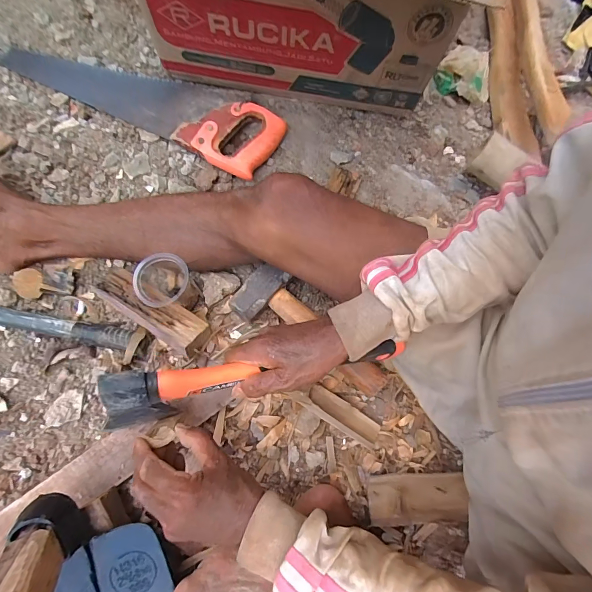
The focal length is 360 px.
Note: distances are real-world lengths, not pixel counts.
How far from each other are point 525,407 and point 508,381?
3.1 cm

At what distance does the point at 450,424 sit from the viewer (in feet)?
1.521

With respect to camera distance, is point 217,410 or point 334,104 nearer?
point 217,410

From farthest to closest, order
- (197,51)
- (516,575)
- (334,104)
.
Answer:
(334,104), (197,51), (516,575)

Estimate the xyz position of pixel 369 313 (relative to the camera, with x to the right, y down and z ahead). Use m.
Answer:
(0.072, 0.018, 0.350)

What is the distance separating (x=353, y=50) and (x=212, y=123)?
0.743ft

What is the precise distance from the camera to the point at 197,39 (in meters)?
0.520

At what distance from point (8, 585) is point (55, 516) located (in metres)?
0.078

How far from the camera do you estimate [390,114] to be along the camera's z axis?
2.091 ft

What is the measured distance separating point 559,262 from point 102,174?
604mm

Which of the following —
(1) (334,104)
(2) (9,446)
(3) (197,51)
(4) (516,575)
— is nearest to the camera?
(4) (516,575)

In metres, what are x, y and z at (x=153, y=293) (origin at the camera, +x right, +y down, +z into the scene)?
(-0.198, -0.002, 0.504)

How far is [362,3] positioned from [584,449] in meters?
0.503

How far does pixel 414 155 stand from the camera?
64.2cm

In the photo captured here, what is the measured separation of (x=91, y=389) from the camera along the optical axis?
1.645 ft

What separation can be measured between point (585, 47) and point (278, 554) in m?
1.006

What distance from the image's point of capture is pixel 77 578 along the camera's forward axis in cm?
35.6

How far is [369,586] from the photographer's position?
278 mm

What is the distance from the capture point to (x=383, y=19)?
462mm

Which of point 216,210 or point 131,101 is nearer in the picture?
point 216,210

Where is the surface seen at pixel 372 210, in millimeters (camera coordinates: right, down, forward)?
(95, -105, 450)

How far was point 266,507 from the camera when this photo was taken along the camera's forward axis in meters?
0.325

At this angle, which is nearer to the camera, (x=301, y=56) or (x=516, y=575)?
(x=516, y=575)
